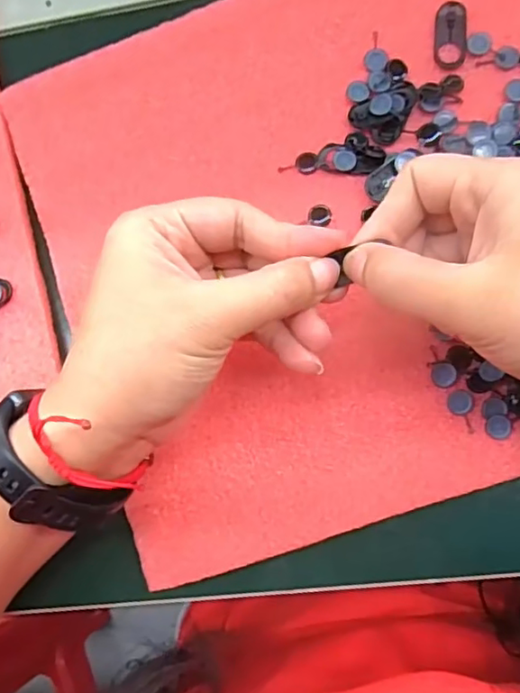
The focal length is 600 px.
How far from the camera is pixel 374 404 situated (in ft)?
0.88

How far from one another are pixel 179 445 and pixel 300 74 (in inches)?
7.43

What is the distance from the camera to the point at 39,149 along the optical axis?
1.019ft

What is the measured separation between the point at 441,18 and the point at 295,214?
0.12m

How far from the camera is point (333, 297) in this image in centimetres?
23.4

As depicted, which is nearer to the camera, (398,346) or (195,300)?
(195,300)

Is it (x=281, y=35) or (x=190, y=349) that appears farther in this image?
(x=281, y=35)

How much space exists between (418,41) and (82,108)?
169 mm

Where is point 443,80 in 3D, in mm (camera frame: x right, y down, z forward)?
(87, -125, 280)

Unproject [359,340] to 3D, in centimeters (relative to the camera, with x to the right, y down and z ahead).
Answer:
(4.6, -0.3, 27.4)

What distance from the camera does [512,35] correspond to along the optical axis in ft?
0.92

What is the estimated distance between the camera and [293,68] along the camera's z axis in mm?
294

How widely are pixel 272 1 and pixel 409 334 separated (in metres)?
0.18

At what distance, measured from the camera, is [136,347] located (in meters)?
0.20

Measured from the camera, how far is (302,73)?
11.54 inches

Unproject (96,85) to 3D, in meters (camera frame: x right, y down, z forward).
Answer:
(-0.083, -0.133, 0.308)

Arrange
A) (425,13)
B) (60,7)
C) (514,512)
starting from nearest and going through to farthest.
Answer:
(514,512), (425,13), (60,7)

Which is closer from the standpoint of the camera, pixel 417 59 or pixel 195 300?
pixel 195 300

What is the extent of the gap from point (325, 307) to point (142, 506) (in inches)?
4.97

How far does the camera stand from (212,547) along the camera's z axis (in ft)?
0.89

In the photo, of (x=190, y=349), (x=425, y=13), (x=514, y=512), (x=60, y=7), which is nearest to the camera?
(x=190, y=349)

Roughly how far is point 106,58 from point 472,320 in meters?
0.23

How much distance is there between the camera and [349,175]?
28.2 cm
